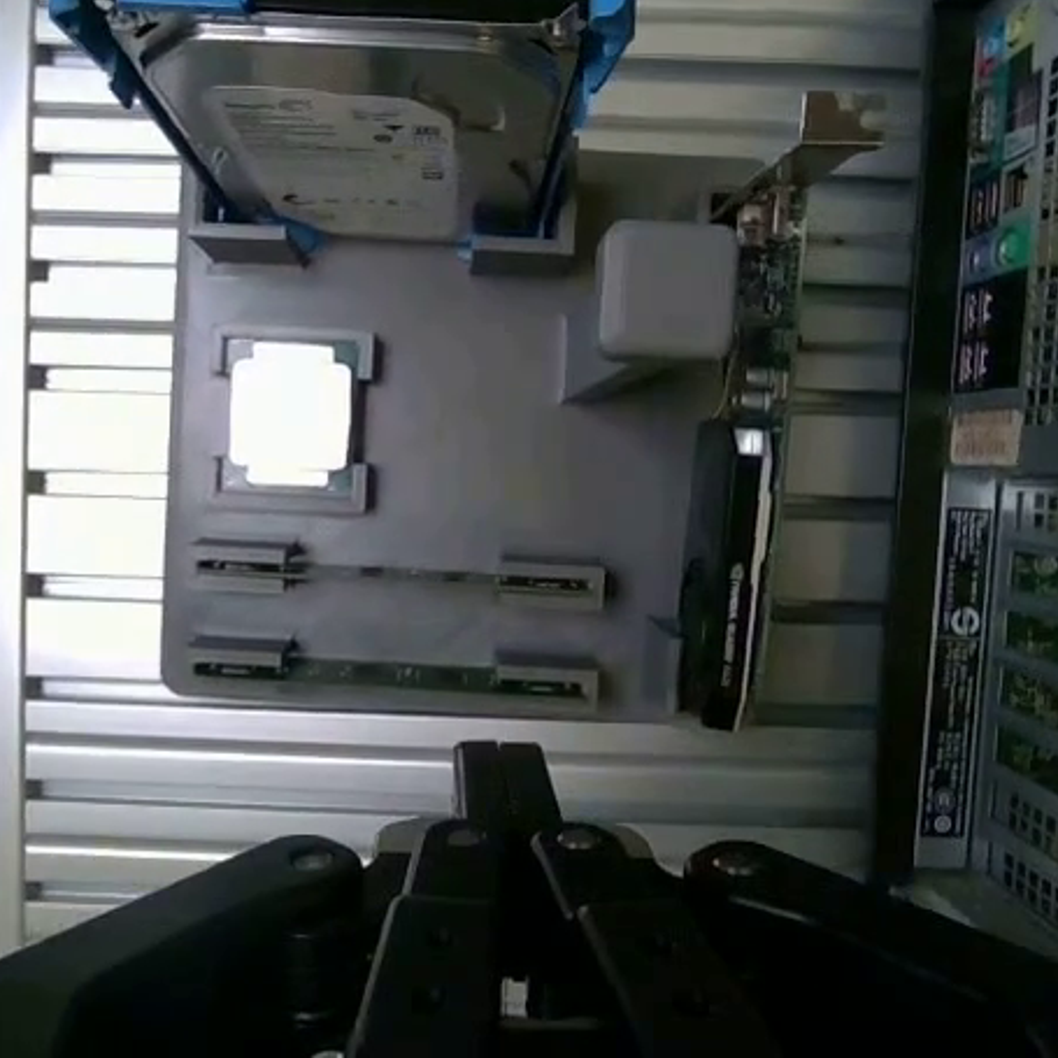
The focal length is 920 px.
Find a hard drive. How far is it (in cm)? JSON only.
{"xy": [361, 143], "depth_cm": 23.8}
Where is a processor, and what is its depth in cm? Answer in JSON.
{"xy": [291, 412], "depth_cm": 32.1}
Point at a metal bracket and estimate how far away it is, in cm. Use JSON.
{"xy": [835, 136], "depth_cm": 21.0}
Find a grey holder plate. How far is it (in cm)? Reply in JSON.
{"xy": [431, 442], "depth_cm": 33.3}
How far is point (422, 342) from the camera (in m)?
0.33
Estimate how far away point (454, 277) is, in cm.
33.1
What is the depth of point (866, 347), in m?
0.34
